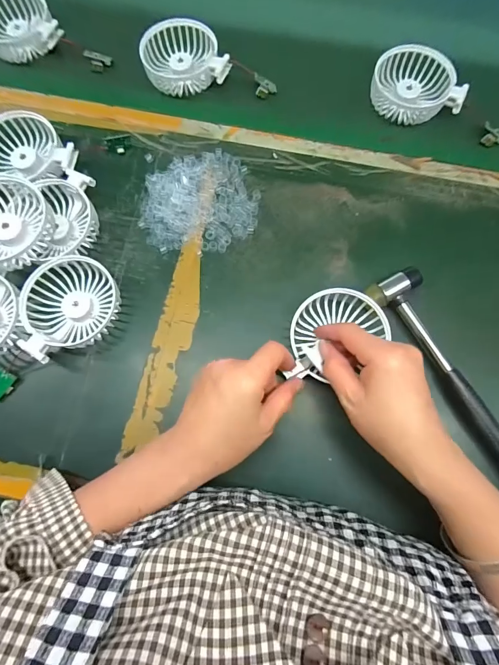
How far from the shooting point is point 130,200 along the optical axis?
0.389 m

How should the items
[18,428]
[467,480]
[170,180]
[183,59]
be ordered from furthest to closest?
[183,59], [170,180], [18,428], [467,480]

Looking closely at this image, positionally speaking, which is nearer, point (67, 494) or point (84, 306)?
point (67, 494)

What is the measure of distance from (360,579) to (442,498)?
103 millimetres

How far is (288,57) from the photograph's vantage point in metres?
0.441

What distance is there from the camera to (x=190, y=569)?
194 millimetres

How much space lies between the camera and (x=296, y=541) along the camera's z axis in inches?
7.40

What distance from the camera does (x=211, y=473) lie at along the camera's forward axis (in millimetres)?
258

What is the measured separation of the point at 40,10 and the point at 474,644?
0.702 meters

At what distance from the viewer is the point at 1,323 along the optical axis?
0.356 meters

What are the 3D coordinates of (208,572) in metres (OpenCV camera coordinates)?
(-0.023, 0.137, 0.199)

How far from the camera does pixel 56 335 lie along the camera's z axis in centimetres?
34.9

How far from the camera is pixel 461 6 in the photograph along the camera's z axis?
65.2cm

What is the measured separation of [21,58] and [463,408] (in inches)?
25.67

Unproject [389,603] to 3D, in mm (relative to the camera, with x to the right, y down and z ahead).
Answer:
(71, 137, 177)

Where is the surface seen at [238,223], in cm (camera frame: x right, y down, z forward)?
(-1.2, -11.9, 38.0)

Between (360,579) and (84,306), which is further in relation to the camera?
(84,306)

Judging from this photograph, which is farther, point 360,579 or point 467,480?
point 467,480

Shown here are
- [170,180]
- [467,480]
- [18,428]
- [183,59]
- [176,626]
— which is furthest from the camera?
[183,59]

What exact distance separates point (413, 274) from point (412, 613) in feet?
0.899

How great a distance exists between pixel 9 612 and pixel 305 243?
362 millimetres

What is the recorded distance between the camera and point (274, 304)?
361 mm

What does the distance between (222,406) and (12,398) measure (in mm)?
235
